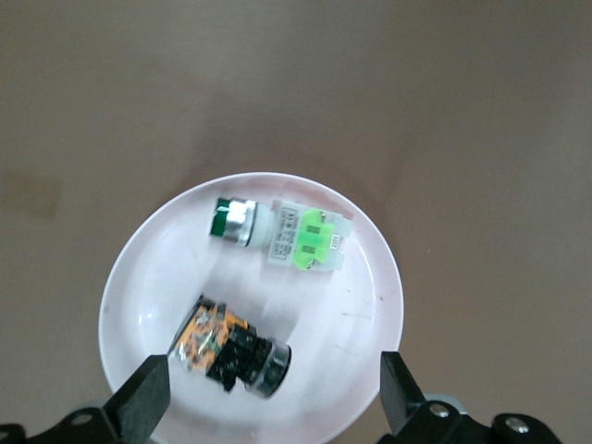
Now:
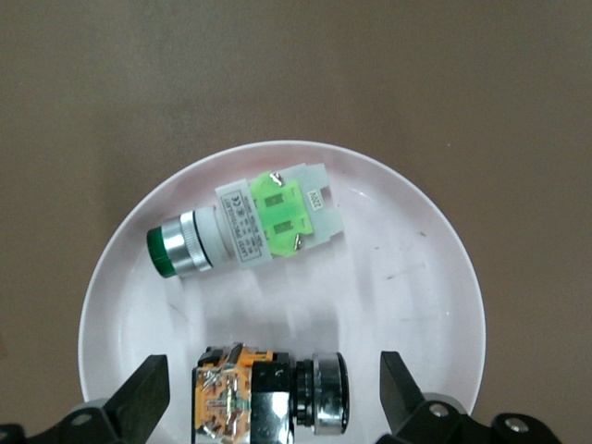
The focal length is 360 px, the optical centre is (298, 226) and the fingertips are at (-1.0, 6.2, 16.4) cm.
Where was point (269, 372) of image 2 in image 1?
[243, 336]
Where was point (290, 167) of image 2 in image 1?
[332, 212]
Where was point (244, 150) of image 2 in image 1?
[312, 184]
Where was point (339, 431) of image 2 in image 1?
[263, 396]
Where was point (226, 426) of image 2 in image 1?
[195, 355]
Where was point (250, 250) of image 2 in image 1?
[280, 252]
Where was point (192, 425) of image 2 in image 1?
[175, 342]
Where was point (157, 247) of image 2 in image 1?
[222, 214]
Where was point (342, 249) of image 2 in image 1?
[327, 279]
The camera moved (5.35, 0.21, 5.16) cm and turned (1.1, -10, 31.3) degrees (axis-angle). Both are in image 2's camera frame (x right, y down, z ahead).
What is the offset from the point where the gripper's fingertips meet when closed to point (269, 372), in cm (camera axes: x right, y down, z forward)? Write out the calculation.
Same point in image 1: (243, 336)
Lens distortion: small
Corrected for the turn = (243, 336) rotated by (-1.1, 10, -31.3) degrees = (370, 340)
Shift in x = 370 − 269 = 101 px
Pixels from centre = 370 − 298 = 72 px
Depth = (focal length × move right − pixels from centre × move ahead) ÷ shift = (360 × 5.35 − 72 × 5.16) ÷ 101 = (1926 − 371.52) ÷ 101 = 1554.48 ÷ 101 = 15.4 cm
Right of the camera = (x − centre x) × depth ÷ focal length = (269 − 298) × 15.4 ÷ 360 = -1.2 cm
Down from the camera = (y − centre y) × depth ÷ focal length = (372 − 226) × 15.4 ÷ 360 = 6.2 cm
Offset = (right, down, depth) − fingertips = (-1.2, 6.2, 15.4) − (-1.0, 6.2, 16.4) = (-0.2, 0.0, -1.0) cm
Between the fingers? yes
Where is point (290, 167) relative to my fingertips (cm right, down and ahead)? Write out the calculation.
Same point in image 1: (332, 212)
Lens distortion: small
Corrected for the turn = (332, 212) rotated by (-1.1, 10, -31.3) degrees = (383, 185)
Shift in x = 383 − 290 = 93 px
Pixels from centre = 383 − 298 = 85 px
Depth = (focal length × move right − pixels from centre × move ahead) ÷ shift = (360 × 5.35 − 85 × 5.16) ÷ 93 = (1926 − 438.6) ÷ 93 = 1487.4 ÷ 93 = 16.0 cm
Right of the camera = (x − centre x) × depth ÷ focal length = (290 − 298) × 16.0 ÷ 360 = -0.4 cm
Down from the camera = (y − centre y) × depth ÷ focal length = (167 − 226) × 16.0 ÷ 360 = -2.6 cm
Offset = (right, down, depth) − fingertips = (-0.4, -2.6, 16.0) − (-1.0, 6.2, 16.4) = (0.6, -8.8, -0.4) cm
Between the fingers? no
